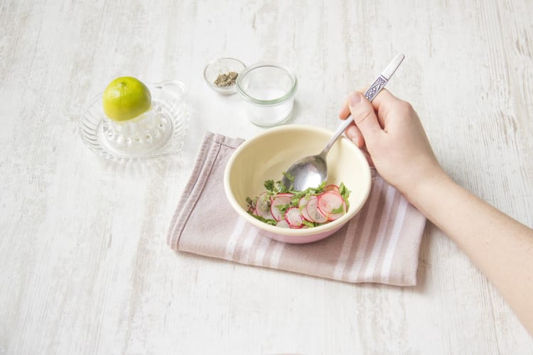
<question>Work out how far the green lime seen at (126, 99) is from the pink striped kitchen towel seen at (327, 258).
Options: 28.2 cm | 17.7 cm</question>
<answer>28.2 cm</answer>
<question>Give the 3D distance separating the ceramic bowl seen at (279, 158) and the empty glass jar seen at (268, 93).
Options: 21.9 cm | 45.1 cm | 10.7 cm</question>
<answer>10.7 cm</answer>
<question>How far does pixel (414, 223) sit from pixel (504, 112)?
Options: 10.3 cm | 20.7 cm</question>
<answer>20.7 cm</answer>
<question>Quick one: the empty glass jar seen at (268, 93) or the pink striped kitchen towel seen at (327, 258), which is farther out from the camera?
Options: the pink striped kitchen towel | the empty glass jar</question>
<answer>the empty glass jar</answer>
